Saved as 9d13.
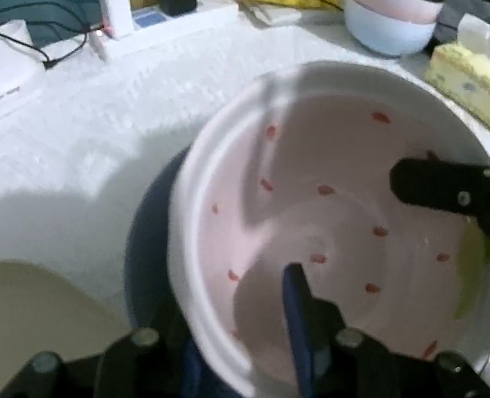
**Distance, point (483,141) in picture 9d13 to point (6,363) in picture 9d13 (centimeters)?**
45.2 cm.

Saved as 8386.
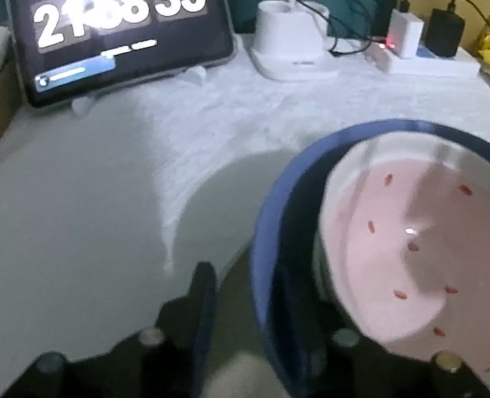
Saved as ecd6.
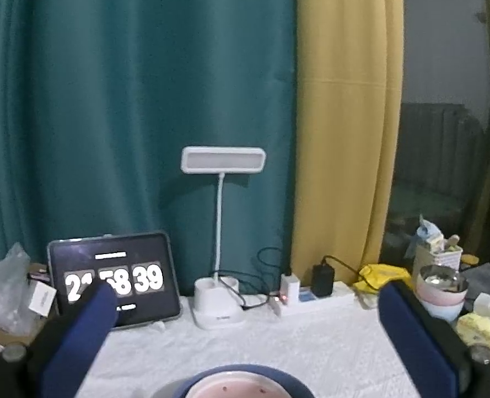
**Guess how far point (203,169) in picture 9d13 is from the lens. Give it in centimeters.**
9.5 cm.

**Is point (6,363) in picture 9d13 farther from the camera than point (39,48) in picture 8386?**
No.

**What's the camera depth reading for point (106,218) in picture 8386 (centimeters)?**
23.5 cm.

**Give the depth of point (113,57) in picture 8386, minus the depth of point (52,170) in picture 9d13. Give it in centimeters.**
6.8 cm.

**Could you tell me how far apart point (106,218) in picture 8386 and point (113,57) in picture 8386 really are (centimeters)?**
18.6 cm.

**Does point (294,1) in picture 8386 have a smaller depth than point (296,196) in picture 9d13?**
No.

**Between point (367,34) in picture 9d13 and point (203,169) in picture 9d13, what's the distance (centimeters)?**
34.0 cm.

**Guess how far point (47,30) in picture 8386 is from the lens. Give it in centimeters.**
27.4 cm.

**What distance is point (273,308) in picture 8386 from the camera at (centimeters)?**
10.0 cm.

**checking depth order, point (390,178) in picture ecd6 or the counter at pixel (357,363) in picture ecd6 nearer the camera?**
The counter at pixel (357,363) in picture ecd6.

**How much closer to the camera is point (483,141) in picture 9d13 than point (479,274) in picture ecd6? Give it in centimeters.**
38.7 cm.

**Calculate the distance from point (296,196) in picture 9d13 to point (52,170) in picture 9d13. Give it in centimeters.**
21.4 cm.

